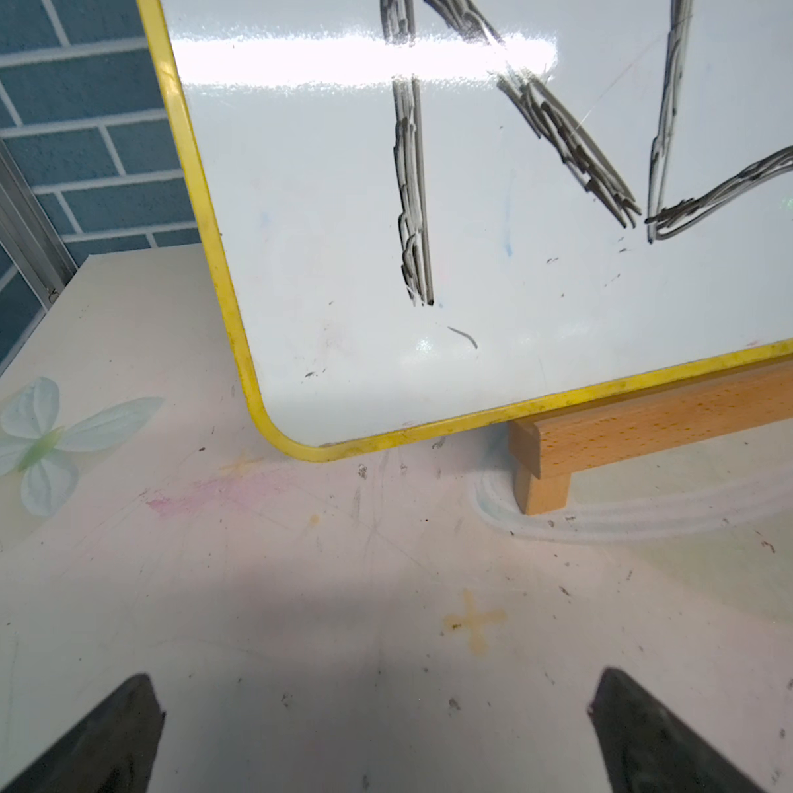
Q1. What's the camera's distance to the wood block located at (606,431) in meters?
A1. Approx. 0.157 m.

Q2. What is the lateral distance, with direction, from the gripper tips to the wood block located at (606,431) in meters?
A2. 0.082 m right.

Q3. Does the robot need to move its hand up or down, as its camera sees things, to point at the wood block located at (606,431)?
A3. Up.

